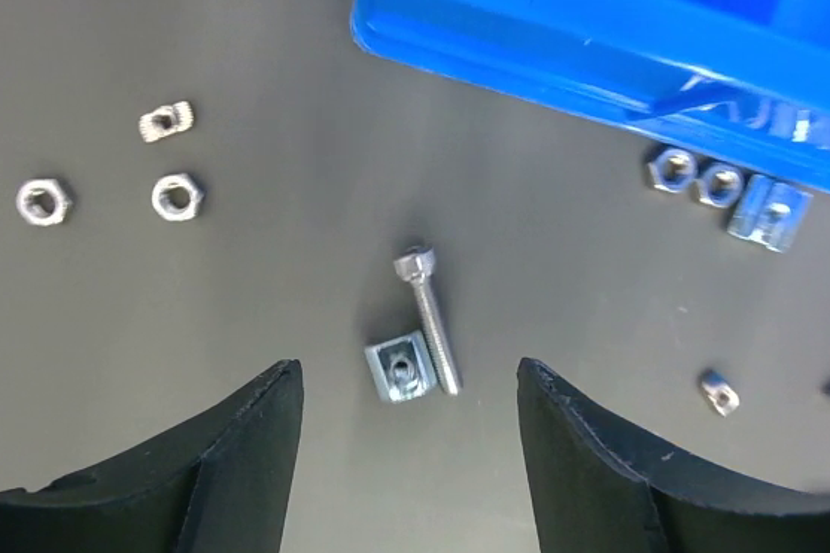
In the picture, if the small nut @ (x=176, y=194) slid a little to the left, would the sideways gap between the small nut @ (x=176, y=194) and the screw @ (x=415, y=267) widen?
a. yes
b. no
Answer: a
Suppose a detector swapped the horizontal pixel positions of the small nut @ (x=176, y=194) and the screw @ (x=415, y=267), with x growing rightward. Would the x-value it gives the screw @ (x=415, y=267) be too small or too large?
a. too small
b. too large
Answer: a
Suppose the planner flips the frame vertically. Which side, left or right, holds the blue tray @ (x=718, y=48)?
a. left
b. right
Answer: b
